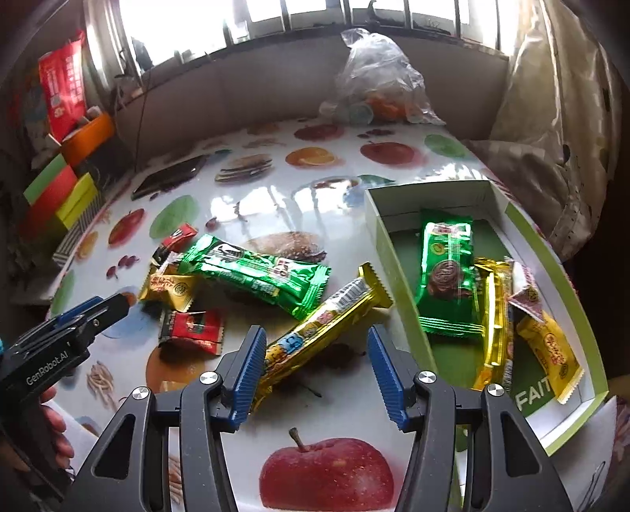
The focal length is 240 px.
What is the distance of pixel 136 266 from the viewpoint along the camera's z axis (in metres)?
0.244

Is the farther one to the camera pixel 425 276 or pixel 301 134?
pixel 301 134

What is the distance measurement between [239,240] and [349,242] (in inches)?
4.38

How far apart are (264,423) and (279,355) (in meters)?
0.051

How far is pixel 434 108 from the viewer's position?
452 mm

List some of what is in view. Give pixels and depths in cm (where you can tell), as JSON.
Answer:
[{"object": "green-edged white box", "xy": [394, 251]}, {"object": "green packet", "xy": [448, 275], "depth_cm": 16.2}, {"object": "yellow packet", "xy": [552, 346]}, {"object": "gold bar", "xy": [327, 318], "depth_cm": 14.9}]

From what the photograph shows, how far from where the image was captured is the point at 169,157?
0.476 meters

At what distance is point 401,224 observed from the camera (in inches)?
8.56

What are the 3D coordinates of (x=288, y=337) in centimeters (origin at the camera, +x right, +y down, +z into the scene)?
(-1.6, 4.2, 14.4)

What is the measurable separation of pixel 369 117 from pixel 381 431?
1.550 ft

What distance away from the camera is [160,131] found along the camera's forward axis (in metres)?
0.469

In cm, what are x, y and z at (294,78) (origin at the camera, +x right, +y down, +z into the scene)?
(-4.5, -42.6, 42.3)

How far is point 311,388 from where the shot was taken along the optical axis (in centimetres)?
14.4

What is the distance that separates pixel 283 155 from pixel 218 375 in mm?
349

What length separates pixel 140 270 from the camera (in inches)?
9.36

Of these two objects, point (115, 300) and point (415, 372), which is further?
point (115, 300)

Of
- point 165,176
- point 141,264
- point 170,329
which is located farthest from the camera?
point 165,176

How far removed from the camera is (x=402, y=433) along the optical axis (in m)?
0.117
